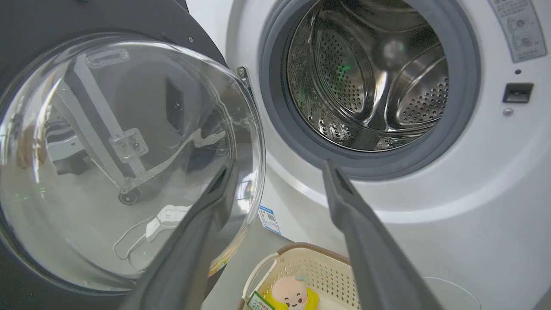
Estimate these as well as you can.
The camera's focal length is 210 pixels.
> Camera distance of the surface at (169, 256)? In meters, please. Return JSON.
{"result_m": 0.061}
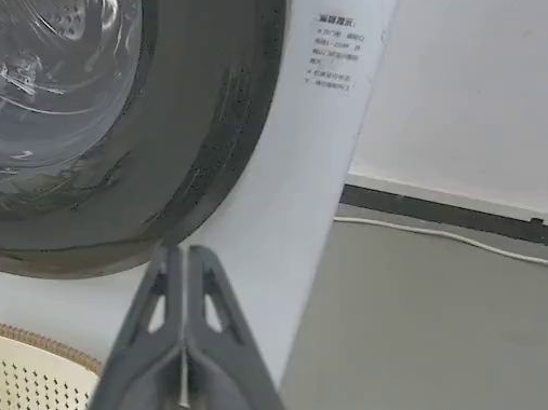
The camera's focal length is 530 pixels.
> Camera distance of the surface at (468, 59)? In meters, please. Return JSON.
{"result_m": 0.881}
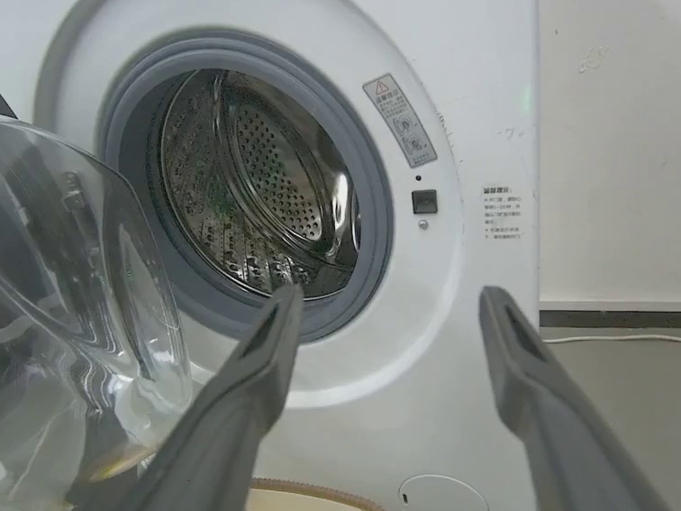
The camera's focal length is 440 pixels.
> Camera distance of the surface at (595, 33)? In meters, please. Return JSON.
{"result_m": 0.714}
